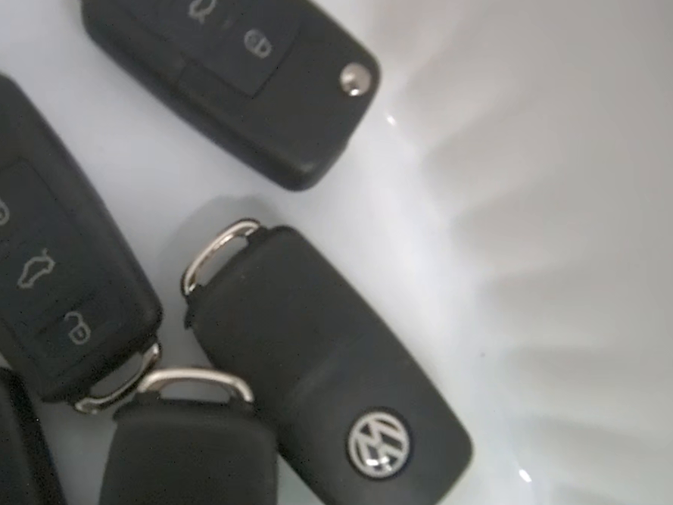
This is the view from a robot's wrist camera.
**Farther one, the button-side-up key seen at x=20, y=233 or the spot at x=442, y=154?
A: the spot at x=442, y=154 B: the button-side-up key seen at x=20, y=233**
A

**What is the Euclidean distance between the spot at x=406, y=377 and the button-side-up key seen at x=20, y=233?
A: 82 millimetres B: 38 millimetres**
A

**For the log: distance between the spot at x=442, y=154 and the spot at x=112, y=88?
A: 115 millimetres B: 76 millimetres**
B

**What's the depth of the spot at x=279, y=192 in this frame?
A: 121 millimetres B: 244 millimetres C: 996 millimetres D: 493 millimetres**
A

**Does the spot at x=407, y=318 sit beyond the 88 millimetres mark from the camera?
A: No B: Yes**
B

**Distance between the spot at x=279, y=192 and the spot at x=163, y=306 please
A: 37 millimetres B: 69 millimetres**
A

**How far does the camera sit from the spot at x=350, y=211?
A: 260 millimetres B: 126 millimetres**
B

